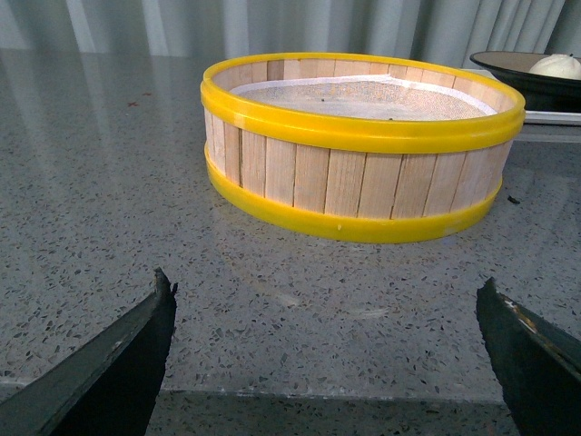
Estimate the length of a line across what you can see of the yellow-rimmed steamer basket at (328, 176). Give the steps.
Physical size: about 18.0 cm
Edge pixels: (206, 134), (505, 161)
Apparent size = sqrt((505 - 206)^2 + (161 - 134)^2) = 300 px
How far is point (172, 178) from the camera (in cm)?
25.6
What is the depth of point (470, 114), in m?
0.29
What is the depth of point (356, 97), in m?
0.35
